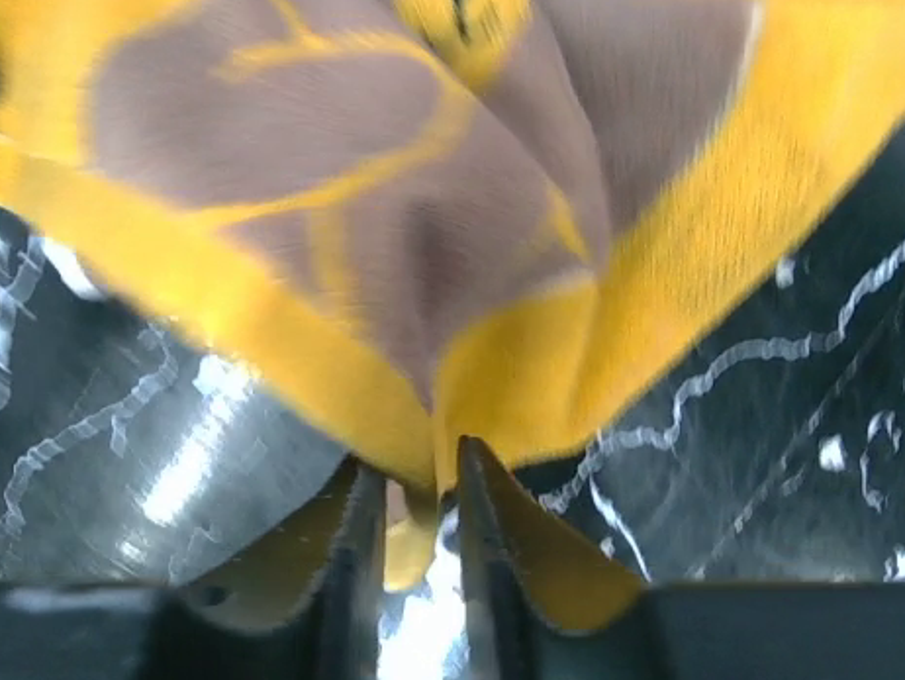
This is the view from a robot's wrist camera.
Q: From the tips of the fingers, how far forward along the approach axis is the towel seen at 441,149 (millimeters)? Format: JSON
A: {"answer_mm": 50}
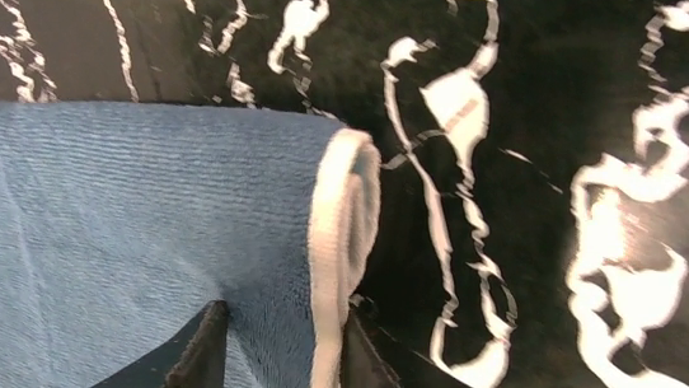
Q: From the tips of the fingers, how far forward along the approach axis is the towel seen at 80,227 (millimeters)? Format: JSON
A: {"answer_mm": 28}
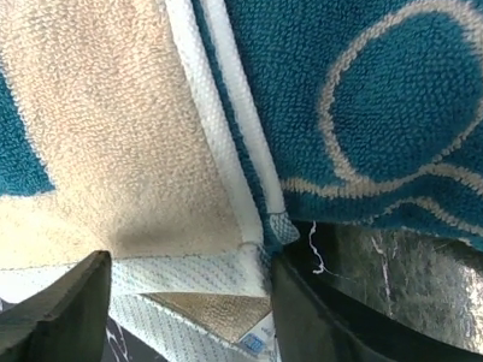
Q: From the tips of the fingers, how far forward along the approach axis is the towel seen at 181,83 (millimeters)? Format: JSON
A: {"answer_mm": 11}
